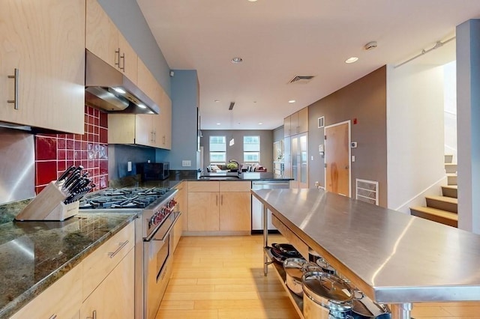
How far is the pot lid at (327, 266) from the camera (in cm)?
176.0
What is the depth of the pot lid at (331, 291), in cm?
135.8
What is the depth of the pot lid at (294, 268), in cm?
188.2
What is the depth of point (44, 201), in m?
1.21
